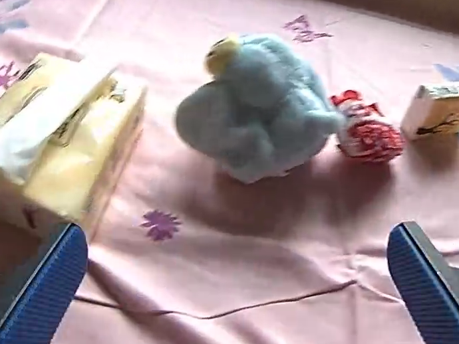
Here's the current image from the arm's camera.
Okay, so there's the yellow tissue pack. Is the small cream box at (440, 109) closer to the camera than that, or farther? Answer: farther
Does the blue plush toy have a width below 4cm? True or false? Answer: false
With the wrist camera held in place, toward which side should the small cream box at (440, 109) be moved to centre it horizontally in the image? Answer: left
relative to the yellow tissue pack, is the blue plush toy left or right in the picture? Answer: right
